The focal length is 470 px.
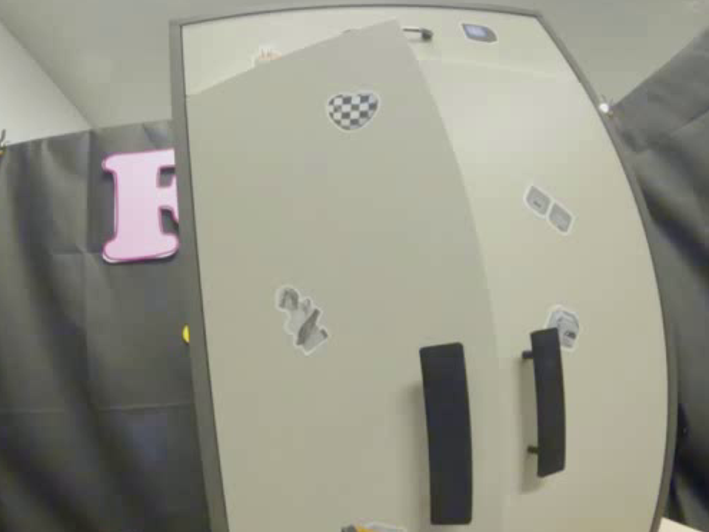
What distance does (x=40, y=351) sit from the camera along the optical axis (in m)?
0.851

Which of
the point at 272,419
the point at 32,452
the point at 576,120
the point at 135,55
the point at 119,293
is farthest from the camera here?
the point at 135,55

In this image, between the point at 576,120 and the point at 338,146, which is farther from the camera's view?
the point at 576,120

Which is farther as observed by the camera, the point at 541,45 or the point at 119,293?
the point at 119,293

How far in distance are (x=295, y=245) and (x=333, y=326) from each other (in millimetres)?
98

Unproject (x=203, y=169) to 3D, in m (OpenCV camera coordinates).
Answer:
(-0.164, -0.126, 0.483)

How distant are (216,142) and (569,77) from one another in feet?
1.723

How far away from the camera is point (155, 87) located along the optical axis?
3090 mm

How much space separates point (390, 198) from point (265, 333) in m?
0.187

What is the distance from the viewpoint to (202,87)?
53.4cm

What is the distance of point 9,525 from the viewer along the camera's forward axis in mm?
648

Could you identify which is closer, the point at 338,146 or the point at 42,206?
the point at 338,146

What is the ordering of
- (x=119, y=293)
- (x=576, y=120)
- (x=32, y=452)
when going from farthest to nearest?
1. (x=119, y=293)
2. (x=32, y=452)
3. (x=576, y=120)

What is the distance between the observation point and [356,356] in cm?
39.7

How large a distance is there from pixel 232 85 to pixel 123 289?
2.319 ft

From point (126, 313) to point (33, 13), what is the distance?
2.783m

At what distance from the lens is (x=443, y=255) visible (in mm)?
394

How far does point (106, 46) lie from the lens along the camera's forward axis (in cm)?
255.4

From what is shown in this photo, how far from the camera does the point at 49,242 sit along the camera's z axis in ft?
3.215

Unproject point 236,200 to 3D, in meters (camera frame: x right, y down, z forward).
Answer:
(-0.121, -0.079, 0.464)

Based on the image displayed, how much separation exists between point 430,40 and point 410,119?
0.924 feet

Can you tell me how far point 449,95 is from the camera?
0.552 metres

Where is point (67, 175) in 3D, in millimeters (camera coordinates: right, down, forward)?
(-788, -317, 1088)
